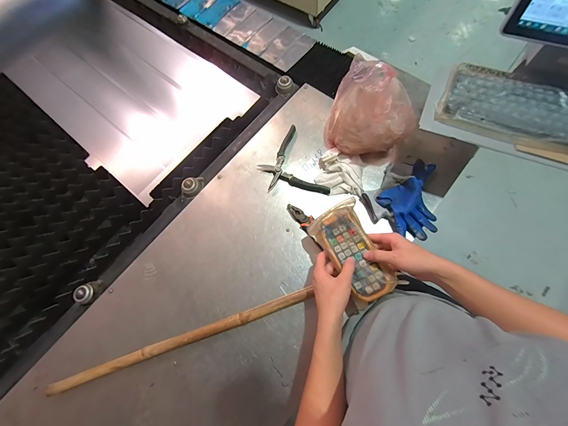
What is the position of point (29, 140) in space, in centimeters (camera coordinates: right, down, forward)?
(-76.8, -22.0, 78.5)

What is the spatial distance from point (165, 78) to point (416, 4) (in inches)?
73.74

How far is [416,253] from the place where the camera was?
47.6 cm

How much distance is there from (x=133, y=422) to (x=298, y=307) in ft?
1.40

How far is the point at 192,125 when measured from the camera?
0.76 m

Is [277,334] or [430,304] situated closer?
[430,304]

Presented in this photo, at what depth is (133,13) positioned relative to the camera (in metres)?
0.90

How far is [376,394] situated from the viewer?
0.30 m

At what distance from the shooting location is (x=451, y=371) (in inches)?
10.62

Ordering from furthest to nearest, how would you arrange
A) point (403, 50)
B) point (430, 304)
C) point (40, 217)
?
point (403, 50) > point (40, 217) > point (430, 304)

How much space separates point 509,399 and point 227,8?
115.4 centimetres

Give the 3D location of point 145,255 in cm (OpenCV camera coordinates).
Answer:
(-34.8, 10.8, 65.5)

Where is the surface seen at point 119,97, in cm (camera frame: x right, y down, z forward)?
(-50.9, -35.7, 80.4)

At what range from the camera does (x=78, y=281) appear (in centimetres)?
67.0

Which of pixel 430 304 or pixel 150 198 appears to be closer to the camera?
pixel 430 304

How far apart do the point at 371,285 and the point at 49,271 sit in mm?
797

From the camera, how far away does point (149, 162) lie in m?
0.73

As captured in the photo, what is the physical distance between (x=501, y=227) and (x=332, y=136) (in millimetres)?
1279

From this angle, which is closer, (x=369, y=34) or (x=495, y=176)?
(x=495, y=176)

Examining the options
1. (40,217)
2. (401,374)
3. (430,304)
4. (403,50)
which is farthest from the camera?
(403,50)

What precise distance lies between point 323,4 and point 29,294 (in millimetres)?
2135

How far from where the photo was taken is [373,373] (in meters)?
0.35

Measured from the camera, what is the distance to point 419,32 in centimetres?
172.4
